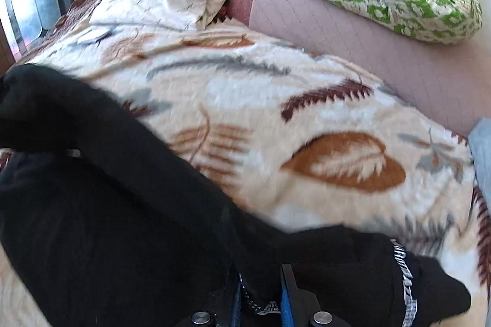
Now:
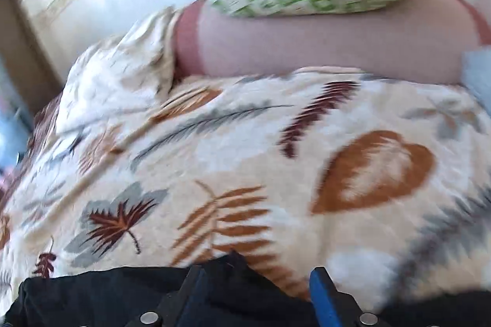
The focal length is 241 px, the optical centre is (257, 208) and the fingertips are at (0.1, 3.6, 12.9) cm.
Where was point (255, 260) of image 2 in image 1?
[219, 184]
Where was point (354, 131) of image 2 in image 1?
[347, 124]
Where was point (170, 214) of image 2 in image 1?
[167, 123]
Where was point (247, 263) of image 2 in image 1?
[213, 183]
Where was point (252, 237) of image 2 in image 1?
[226, 166]
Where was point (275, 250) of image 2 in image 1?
[239, 183]
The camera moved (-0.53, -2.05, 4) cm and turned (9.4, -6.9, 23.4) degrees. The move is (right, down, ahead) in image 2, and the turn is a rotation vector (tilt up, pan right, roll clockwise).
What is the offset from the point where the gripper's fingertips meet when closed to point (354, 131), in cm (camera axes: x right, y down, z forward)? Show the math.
Match in image 1: (347, 124)
Lens distortion: too large to triangulate
Estimated depth ~ 28.4 cm
Right of the camera ~ 12.7 cm
Down from the camera ~ -10.0 cm
From the fingertips = (right, down, depth) - fingertips = (12.7, -10.0, 28.4) - (0.1, 3.6, 12.9) = (12.6, -13.6, 15.5) cm
Is that point where the fingertips would close? no
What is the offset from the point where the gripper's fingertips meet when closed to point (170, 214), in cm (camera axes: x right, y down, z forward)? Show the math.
Match in image 1: (167, 123)
Lens distortion: too large to triangulate
Estimated depth ~ 26.4 cm
Right of the camera ~ -9.9 cm
Down from the camera ~ 0.7 cm
From the fingertips = (right, down, depth) - fingertips = (-9.9, 0.7, 26.4) - (0.1, 3.6, 12.9) = (-10.0, -2.9, 13.5) cm
Is that point where the fingertips would close? no
